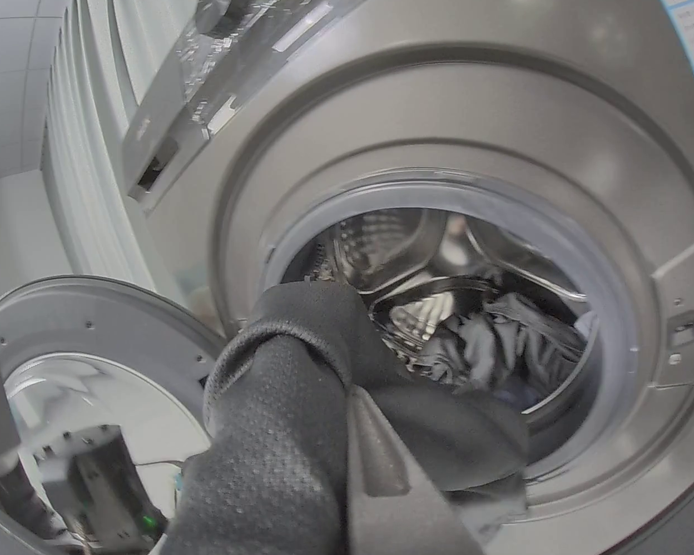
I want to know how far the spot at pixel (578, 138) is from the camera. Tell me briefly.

0.116 m.

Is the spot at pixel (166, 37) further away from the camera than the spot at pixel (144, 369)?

yes

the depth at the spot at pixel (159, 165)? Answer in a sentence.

It's roughly 0.273 m from the lens.

